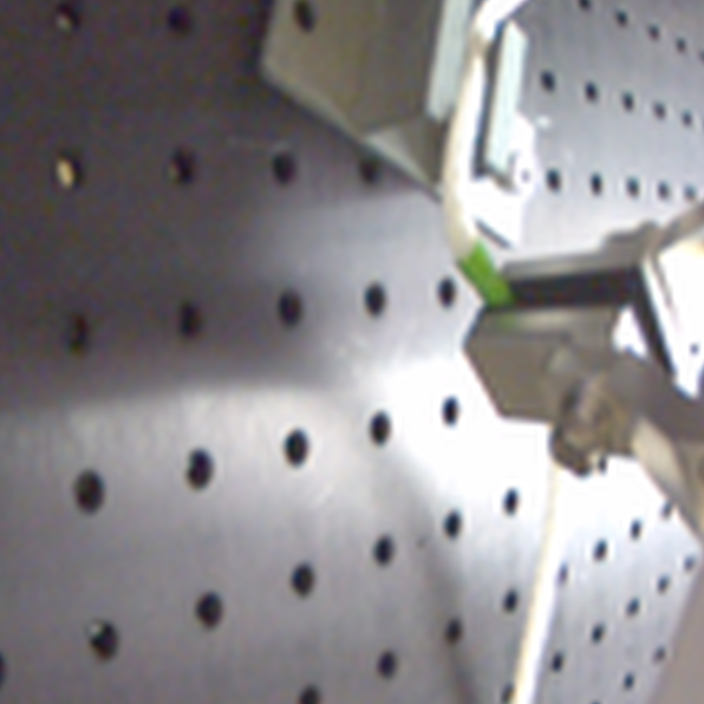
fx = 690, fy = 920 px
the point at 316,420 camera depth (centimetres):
16
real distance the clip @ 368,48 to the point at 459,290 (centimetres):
6
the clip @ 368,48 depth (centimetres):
16
